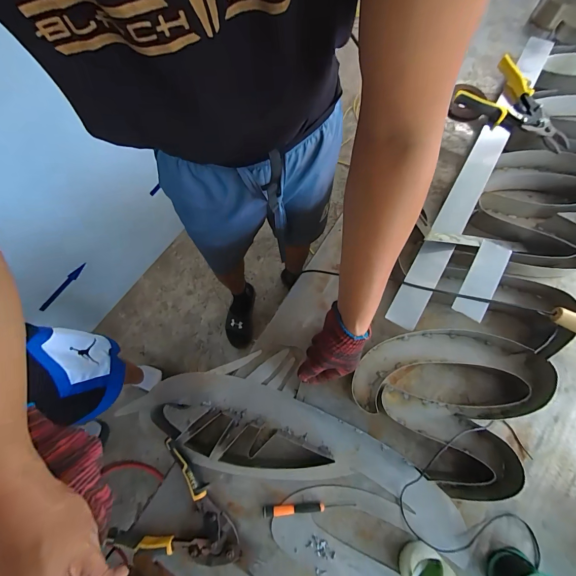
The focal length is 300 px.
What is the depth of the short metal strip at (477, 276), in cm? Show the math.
Edges: (500, 244), (466, 316)
True size parallel to the image plane ≈ 13.9 cm
Size in pixels = √((500 - 466)² + (316 - 244)²) = 80 px
Depth = focal length × true size / size in pixels = 300 × 13.9 / 80 = 52.1 cm
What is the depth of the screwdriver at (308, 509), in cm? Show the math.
Edges: (263, 513), (355, 504)
True size parallel to the image plane ≈ 14.7 cm
Size in pixels = √((355 - 263)² + (513 - 504)²) = 92 px
Depth = focal length × true size / size in pixels = 300 × 14.7 / 92 = 47.9 cm
